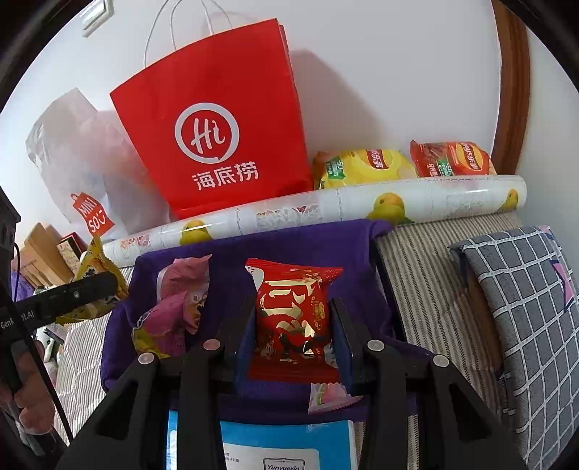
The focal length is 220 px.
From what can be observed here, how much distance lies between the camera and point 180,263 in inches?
8.95

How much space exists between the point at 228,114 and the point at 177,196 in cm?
15.6

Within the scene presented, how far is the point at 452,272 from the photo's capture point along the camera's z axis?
0.224m

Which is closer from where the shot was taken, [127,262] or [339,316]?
[339,316]

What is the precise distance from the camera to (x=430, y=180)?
0.804 ft

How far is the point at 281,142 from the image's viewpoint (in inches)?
9.67

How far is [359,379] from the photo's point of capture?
0.066 meters

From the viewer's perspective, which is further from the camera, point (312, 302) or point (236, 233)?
point (236, 233)

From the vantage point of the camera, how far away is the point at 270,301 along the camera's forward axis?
105 mm

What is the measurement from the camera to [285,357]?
9.8 centimetres

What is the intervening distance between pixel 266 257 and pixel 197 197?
143 millimetres

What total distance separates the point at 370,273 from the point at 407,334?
3.01 inches

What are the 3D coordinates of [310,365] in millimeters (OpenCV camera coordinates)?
(8, 58, 98)

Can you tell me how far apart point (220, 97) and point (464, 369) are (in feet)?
1.258

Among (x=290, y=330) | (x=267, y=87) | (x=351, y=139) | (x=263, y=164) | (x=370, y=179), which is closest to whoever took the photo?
(x=290, y=330)

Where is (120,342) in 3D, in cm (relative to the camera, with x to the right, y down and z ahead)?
(-21.8, 12.1, 19.9)

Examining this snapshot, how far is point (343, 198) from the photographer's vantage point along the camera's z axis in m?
0.253

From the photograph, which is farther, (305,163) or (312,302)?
(305,163)

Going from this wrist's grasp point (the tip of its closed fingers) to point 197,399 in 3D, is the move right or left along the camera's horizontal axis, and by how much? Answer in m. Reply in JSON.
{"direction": "left", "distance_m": 0.030}

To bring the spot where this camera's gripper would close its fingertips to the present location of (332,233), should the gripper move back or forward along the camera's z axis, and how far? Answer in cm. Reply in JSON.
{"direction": "forward", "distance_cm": 12.7}

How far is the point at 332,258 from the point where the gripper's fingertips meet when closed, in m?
0.133

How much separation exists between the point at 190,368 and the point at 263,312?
47mm

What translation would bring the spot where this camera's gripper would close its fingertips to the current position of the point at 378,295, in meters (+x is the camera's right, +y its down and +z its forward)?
(0.086, 0.014, 0.084)

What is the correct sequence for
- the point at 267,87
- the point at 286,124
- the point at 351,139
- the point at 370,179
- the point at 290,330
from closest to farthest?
1. the point at 290,330
2. the point at 267,87
3. the point at 286,124
4. the point at 370,179
5. the point at 351,139

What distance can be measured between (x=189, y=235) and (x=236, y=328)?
0.222 metres

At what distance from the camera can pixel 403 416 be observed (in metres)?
0.043

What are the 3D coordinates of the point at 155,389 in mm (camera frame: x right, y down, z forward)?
(-46, 48, 52)
